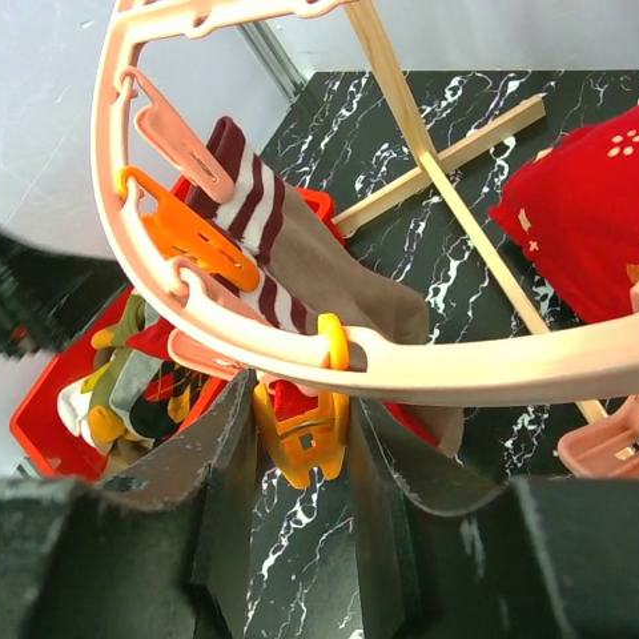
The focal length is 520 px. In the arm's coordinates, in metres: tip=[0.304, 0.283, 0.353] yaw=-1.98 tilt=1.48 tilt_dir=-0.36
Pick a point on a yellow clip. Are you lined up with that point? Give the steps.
Yellow clip: at (302, 439)
Where the gripper would land if it went straight down: (306, 393)
Gap right in the image ≈ 0.001 m
Gap up in the image ≈ -0.015 m
Image right, in the arm's axes = (cos(yaw), sin(yaw)) = (cos(-1.98), sin(-1.98)) = (-0.398, -0.917)
Image up, in the arm's axes = (-sin(yaw), cos(yaw)) = (0.917, -0.398)
Move = gap right · image right + gap up · image up = 0.001 · (-0.398, -0.917) + (-0.015) · (0.917, -0.398) = (-0.014, 0.005) m
Goal = tip + move = (0.304, 0.283) + (-0.014, 0.005) = (0.290, 0.288) m
Distance to move = √((-0.014)² + 0.005²) = 0.015 m
Lined up (within 0.02 m)? 0.015 < 0.02, so yes
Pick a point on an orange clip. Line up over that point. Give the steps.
Orange clip: at (195, 246)
Where the gripper would land if it went straight down: (306, 393)
Gap right in the image ≈ -0.030 m
Gap up in the image ≈ 0.052 m
Image right, in the arm's axes = (cos(yaw), sin(yaw)) = (cos(-1.98), sin(-1.98)) = (-0.398, -0.917)
Image up, in the arm's axes = (-sin(yaw), cos(yaw)) = (0.917, -0.398)
Move = gap right · image right + gap up · image up = -0.030 · (-0.398, -0.917) + 0.052 · (0.917, -0.398) = (0.060, 0.007) m
Goal = tip + move = (0.304, 0.283) + (0.060, 0.007) = (0.364, 0.290) m
Distance to move = √(0.060² + 0.007²) = 0.060 m
Lined up already (within 0.02 m)? 0.060 ≥ 0.02, so no
